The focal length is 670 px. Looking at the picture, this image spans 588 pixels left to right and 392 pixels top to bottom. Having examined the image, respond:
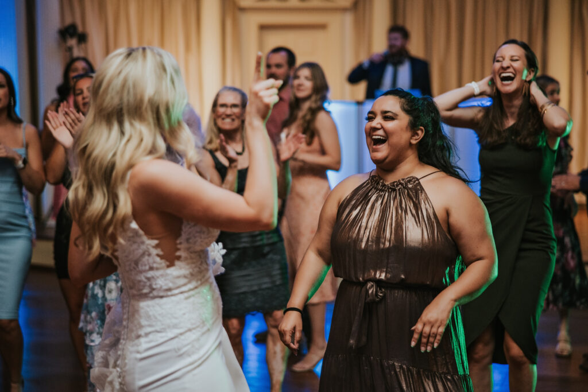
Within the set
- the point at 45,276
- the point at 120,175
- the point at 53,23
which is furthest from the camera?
the point at 53,23

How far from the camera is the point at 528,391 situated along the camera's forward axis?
111 inches

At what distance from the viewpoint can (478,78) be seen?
9.62m

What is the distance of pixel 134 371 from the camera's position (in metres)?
1.68

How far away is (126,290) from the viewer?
177 cm

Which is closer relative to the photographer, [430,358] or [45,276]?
[430,358]

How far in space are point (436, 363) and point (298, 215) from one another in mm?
2125

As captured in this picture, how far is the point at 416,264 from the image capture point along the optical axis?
2.05 meters

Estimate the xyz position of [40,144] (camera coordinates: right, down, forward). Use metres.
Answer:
(-1.35, -0.27, 3.56)

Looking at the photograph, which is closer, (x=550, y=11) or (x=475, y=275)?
(x=475, y=275)

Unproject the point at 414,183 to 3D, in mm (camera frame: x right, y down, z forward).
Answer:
(387, -40, 2145)

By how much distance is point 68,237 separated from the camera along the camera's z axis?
3531 mm

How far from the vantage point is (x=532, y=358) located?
2.79m

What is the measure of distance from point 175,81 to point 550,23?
899 cm

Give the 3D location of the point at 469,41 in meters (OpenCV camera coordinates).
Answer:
(2.52, -2.21, 9.60)

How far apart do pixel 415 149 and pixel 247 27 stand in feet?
26.2

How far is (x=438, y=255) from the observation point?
206 centimetres

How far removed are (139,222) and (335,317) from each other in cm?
81

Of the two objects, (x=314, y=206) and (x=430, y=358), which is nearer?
(x=430, y=358)

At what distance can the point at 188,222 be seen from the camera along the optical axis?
1.69 m

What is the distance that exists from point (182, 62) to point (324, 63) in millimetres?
2062

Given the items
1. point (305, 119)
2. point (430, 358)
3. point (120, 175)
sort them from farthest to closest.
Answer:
point (305, 119), point (430, 358), point (120, 175)

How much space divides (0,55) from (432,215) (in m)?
7.08
